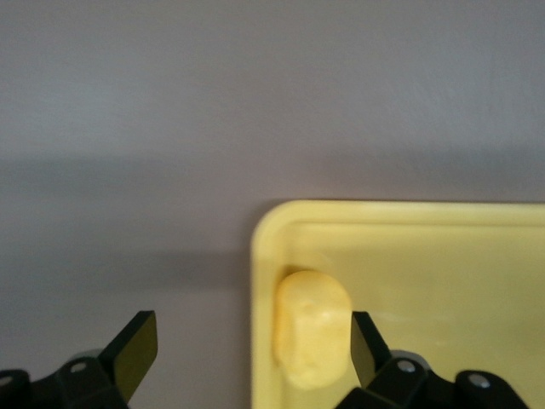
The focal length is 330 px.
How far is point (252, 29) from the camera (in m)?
0.232
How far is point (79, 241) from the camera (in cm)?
26.8
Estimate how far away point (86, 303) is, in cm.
27.9
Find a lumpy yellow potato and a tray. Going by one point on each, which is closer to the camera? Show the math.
Lumpy yellow potato: at (312, 339), depth ≈ 23.4 cm
Tray: at (426, 255), depth ≈ 25.9 cm
Comparison: 23.4 < 25.9
Answer: lumpy yellow potato
